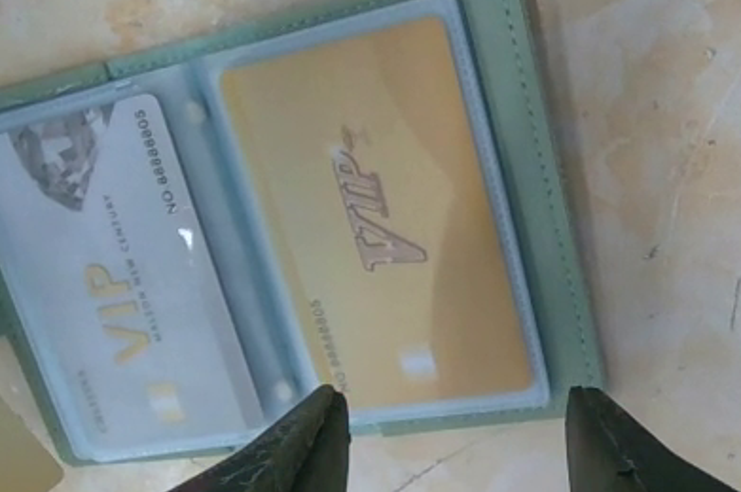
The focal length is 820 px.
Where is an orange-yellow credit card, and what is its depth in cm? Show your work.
Location: (349, 116)
Opposite edges: (329, 38), (438, 410)
Size in pixels = sqrt((438 - 329)^2 + (410 - 38)^2) = 388 px
Physical size ≈ 9.0 cm
Depth = focal length * physical size / size in pixels = 820 * 9.0 / 388 = 19.0 cm
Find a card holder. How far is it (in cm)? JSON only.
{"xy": [343, 254], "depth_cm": 19.2}
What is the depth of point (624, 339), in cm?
19.1
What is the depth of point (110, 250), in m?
0.202
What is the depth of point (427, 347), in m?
0.194
